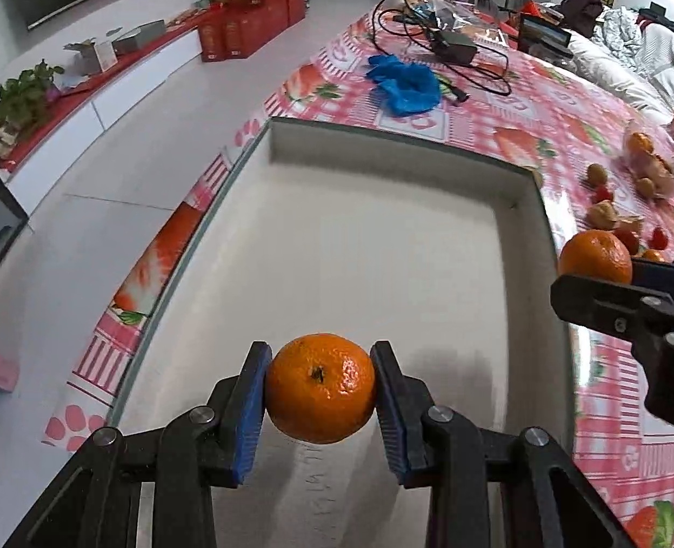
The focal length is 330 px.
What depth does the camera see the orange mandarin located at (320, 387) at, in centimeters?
9

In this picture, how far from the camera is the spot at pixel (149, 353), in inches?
5

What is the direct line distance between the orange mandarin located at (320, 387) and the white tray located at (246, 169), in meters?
0.17

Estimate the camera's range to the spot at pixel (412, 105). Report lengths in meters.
0.31

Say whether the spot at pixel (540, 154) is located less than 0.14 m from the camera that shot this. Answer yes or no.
no

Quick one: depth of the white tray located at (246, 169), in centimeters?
21

